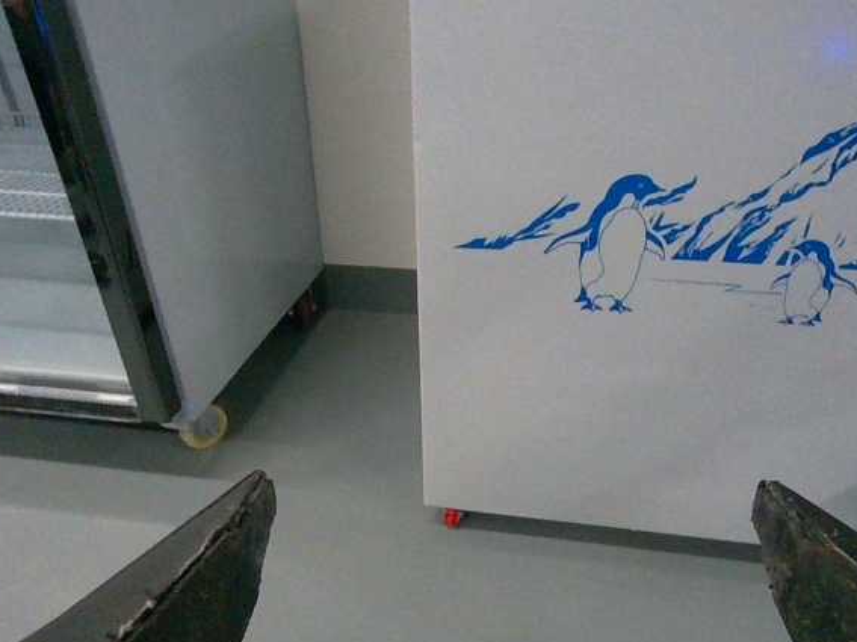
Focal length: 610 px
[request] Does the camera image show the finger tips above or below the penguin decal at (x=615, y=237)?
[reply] In the camera image, the finger tips are below the penguin decal at (x=615, y=237).
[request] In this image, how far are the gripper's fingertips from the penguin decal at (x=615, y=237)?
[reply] Around 449 millimetres to the penguin decal at (x=615, y=237).
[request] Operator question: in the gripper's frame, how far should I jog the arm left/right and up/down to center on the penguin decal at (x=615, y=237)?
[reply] Go 125 millimetres right and 88 millimetres down.
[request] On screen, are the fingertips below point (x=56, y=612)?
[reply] No.
